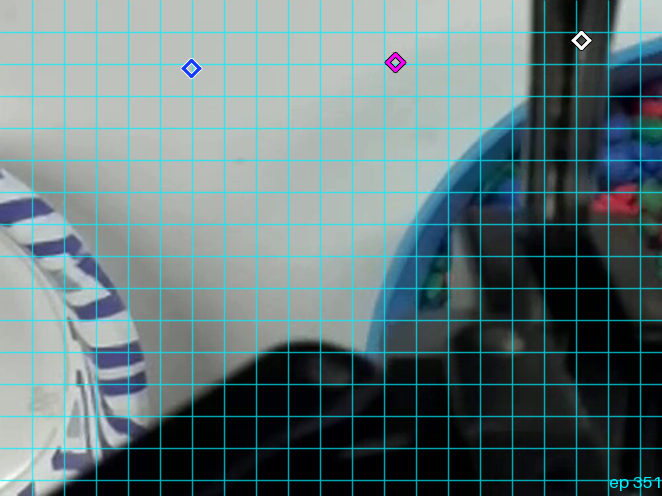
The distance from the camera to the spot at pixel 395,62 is 33 cm.
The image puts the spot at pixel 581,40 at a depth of 14 cm.
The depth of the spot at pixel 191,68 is 33 cm.
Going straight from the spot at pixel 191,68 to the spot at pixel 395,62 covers 6 cm.
